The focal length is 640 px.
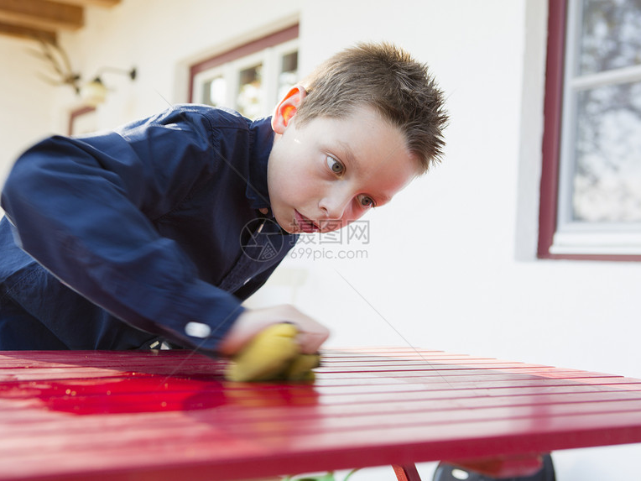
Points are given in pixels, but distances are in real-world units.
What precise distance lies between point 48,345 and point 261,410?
64 cm

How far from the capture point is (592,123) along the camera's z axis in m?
1.86

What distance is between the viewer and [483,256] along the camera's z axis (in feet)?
6.52

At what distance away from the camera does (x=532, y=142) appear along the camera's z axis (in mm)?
1900

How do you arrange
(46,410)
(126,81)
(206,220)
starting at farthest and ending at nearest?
1. (126,81)
2. (206,220)
3. (46,410)

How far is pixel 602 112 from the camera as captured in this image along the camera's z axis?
1.84m

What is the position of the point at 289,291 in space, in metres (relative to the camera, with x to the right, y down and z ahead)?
(-0.14, 0.24, 2.99)

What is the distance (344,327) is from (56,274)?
1902 mm

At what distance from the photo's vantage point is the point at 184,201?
38.1 inches

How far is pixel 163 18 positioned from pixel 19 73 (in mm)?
2867

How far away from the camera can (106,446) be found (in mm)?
402

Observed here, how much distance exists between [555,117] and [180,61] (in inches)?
107

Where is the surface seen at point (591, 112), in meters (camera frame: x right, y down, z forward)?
(0.78, -0.37, 1.86)

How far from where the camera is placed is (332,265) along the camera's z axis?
2.66 m

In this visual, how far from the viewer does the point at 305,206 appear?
1029 mm

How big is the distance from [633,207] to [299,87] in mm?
1121

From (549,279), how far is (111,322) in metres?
1.22

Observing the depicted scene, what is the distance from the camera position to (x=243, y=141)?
104cm

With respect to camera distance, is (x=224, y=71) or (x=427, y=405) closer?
(x=427, y=405)

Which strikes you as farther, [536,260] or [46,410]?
[536,260]

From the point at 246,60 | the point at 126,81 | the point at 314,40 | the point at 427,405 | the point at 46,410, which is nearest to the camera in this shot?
the point at 46,410

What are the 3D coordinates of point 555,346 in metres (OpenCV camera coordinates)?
(0.63, 0.28, 1.73)

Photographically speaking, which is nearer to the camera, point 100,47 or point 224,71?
point 224,71
